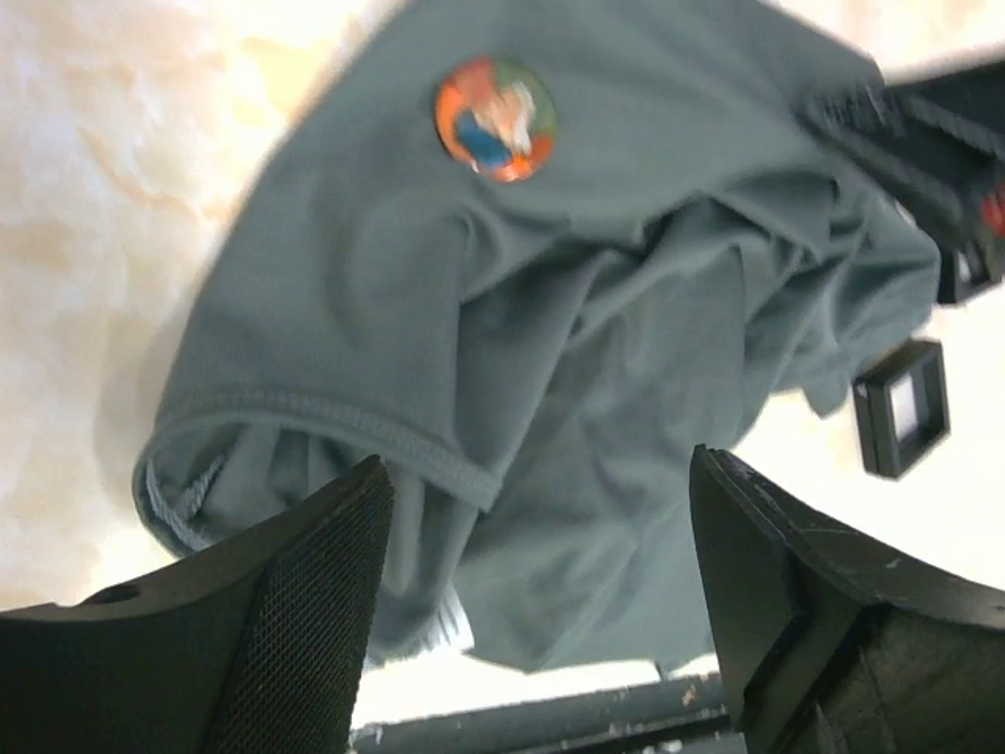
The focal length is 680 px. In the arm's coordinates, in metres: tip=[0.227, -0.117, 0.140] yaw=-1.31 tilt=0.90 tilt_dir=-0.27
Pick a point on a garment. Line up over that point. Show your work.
Garment: pixel (534, 330)
Spot straight below the gripper: (404, 407)
Error right in the image ≈ 0.056 m
Error up in the image ≈ 0.022 m
Image right, in the arm's axes = (cos(yaw), sin(yaw)) = (cos(-1.31), sin(-1.31)) = (0.258, -0.966)
Image up, in the arm's axes = (-sin(yaw), cos(yaw)) = (0.966, 0.258)
Move = error right × image right + error up × image up = 0.056 × (0.258, -0.966) + 0.022 × (0.966, 0.258) = (0.036, -0.048) m
Goal = tip + move = (0.227, -0.117) + (0.036, -0.048) = (0.263, -0.165) m
Distance to move = √(0.036² + (-0.048)²) = 0.060 m
Lined up before the move (within 0.02 m)? 0.060 ≥ 0.02, so no
